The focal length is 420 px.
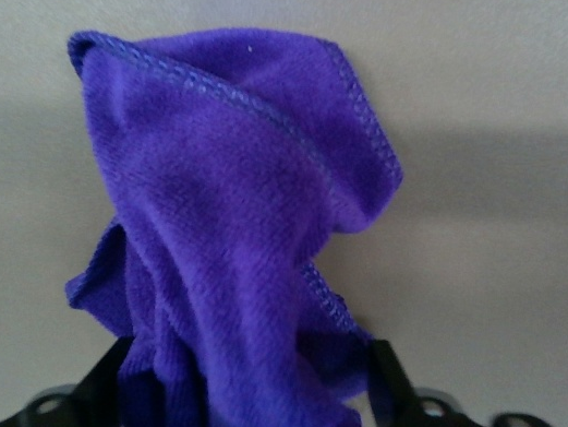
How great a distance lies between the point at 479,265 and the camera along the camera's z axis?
0.513 feet

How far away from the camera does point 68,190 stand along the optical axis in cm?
15.9

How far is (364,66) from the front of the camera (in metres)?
0.137

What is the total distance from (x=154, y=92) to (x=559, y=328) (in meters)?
0.168

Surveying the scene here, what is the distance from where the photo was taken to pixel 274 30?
13.5cm

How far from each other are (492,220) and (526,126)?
1.35 inches

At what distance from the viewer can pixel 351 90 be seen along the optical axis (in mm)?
124

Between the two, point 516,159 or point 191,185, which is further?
point 516,159

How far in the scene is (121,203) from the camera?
0.108 meters

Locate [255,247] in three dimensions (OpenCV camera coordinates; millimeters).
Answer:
(-6, 8, 95)

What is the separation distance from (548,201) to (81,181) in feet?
0.557

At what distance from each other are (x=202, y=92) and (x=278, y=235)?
43mm

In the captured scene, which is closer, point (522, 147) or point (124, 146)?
point (124, 146)

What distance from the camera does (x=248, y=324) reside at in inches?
3.76

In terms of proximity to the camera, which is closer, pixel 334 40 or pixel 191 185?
pixel 191 185

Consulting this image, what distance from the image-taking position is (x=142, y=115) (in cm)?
11.0

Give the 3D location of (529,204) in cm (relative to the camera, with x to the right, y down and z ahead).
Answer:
(8.7, -0.3, 14.8)

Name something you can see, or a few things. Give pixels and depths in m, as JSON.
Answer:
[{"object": "bunched cloth", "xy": [228, 229], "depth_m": 0.097}]
